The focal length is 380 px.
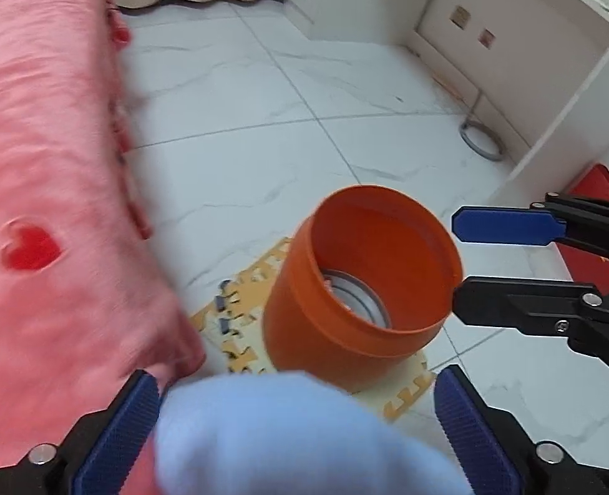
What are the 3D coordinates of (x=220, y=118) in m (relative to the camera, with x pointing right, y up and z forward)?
(-0.240, 0.375, 1.054)

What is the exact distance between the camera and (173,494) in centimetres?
16.7

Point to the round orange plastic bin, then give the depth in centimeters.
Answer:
[360,285], 71.5 centimeters

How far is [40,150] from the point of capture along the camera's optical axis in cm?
25.0

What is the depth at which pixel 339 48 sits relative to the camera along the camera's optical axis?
1455mm

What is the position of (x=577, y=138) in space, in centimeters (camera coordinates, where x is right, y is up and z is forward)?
(67.9, 28.5, 75.6)

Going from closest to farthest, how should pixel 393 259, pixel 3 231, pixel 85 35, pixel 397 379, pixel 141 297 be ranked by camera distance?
pixel 3 231
pixel 141 297
pixel 85 35
pixel 393 259
pixel 397 379

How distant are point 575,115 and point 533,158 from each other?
15.0cm

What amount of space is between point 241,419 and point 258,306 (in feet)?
1.811

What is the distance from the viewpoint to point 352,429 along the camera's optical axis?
7.27 inches

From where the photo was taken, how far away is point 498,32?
1209 millimetres

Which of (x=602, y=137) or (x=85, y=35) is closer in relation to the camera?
(x=85, y=35)

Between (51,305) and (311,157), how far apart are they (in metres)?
0.913

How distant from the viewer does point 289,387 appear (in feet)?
0.682

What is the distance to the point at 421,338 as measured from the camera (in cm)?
41.6

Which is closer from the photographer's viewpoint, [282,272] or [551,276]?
[282,272]

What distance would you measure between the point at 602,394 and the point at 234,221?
1171mm

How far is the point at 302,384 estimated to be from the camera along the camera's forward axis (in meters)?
0.213
